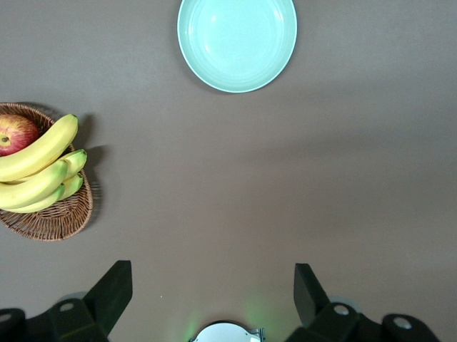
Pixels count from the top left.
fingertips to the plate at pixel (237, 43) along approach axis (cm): 34.3
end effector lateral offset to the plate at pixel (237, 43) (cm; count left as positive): -2.1
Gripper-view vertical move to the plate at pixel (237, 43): up
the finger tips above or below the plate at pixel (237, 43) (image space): below
